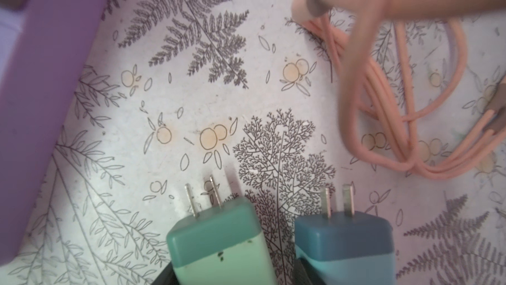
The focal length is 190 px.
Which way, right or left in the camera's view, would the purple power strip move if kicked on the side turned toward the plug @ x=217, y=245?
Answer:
Left
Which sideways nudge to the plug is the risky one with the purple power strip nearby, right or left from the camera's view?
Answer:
Left
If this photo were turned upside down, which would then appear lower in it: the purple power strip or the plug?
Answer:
The purple power strip
